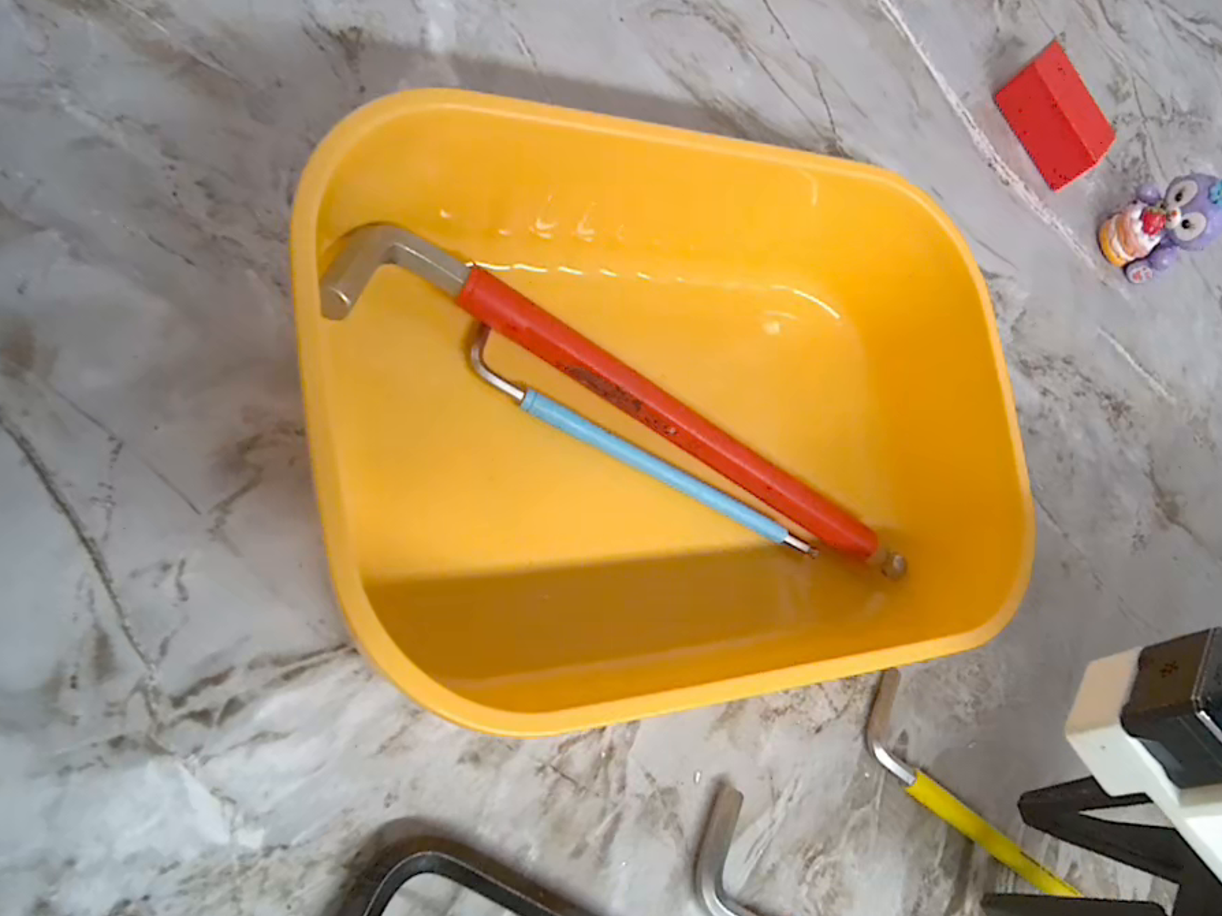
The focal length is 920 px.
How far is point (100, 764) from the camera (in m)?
0.232
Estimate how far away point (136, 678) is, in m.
0.239
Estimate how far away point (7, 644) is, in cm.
22.6
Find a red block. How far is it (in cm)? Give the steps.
Pixel: (1049, 104)
Edges: (1025, 70), (1088, 169)
Span in the image = √((1088 - 1025)² + (169 - 70)²) = 117 px
True span ≈ 5.6 cm
Distance = focal length × true span / span in the image = 920 × 5.6 / 117 = 44.0 cm
